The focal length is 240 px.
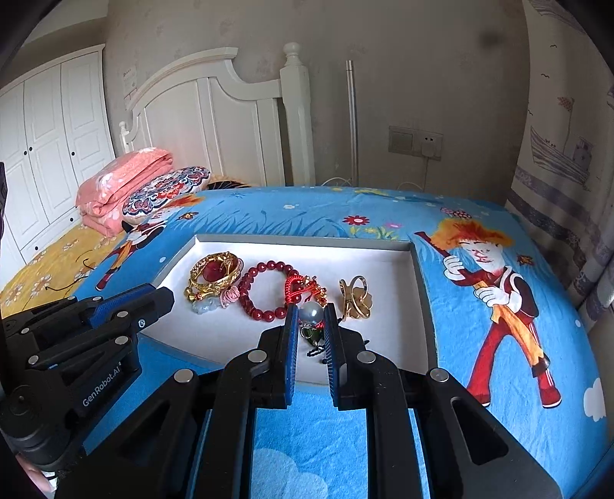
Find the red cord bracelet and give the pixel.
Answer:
(299,286)

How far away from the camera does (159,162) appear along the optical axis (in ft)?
3.332

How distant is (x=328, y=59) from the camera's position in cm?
58.8

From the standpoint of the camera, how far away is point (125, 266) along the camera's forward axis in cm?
32.6

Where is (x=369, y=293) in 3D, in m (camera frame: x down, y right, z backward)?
(0.038, 0.058, -0.220)

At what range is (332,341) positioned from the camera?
0.284 feet

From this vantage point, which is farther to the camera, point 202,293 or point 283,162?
point 283,162

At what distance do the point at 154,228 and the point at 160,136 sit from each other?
40.86 inches

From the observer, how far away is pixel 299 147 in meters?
0.757

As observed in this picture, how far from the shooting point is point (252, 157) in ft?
2.905

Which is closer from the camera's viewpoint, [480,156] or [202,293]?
[202,293]

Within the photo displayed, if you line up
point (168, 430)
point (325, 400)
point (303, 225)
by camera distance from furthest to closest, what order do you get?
1. point (303, 225)
2. point (325, 400)
3. point (168, 430)

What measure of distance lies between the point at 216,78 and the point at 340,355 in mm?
1066

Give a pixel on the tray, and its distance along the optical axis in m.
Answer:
(307, 240), 0.285 m

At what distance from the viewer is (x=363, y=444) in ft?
0.411

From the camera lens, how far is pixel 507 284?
0.735ft

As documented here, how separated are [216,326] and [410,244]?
0.758 feet

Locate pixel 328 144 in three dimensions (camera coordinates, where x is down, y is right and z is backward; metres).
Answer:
(-0.387, 0.070, -0.773)

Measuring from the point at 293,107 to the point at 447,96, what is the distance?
49.8 cm
